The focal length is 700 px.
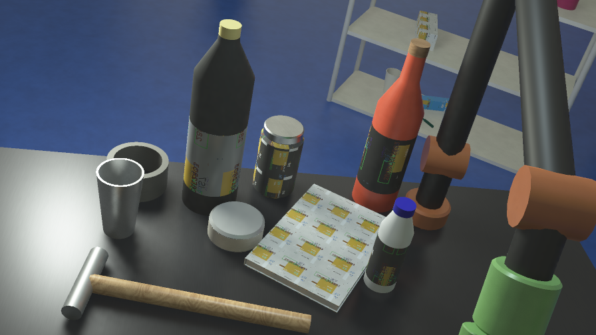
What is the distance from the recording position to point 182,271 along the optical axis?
0.995 metres

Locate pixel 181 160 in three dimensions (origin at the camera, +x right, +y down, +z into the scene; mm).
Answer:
(-401, -24, 2404)

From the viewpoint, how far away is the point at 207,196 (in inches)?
42.33

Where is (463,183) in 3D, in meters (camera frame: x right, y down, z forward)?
(0.617, 0.061, 2.585)

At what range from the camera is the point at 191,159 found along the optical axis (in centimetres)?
105.2

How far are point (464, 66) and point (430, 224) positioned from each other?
0.279m

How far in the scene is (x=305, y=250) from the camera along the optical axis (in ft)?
3.457

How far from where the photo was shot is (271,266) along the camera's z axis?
1.013m

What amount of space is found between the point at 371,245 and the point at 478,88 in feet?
0.949

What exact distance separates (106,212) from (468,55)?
1.861 ft

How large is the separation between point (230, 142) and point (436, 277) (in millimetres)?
379

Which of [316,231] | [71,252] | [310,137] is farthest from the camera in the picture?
[310,137]

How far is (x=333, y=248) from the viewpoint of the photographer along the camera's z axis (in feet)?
3.500

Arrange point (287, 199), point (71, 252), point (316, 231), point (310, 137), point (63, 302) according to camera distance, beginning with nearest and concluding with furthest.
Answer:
point (63, 302), point (71, 252), point (316, 231), point (287, 199), point (310, 137)

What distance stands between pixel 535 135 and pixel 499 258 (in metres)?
0.126

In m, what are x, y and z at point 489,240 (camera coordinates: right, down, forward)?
(0.322, 0.124, 1.170)

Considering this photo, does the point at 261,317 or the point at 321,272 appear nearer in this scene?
the point at 261,317

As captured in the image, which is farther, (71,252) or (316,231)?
(316,231)

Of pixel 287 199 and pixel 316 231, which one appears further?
pixel 287 199

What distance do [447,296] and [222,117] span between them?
16.90 inches

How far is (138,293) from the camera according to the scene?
92.1 centimetres

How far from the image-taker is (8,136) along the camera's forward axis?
234.6cm

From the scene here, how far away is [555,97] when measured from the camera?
0.701 m
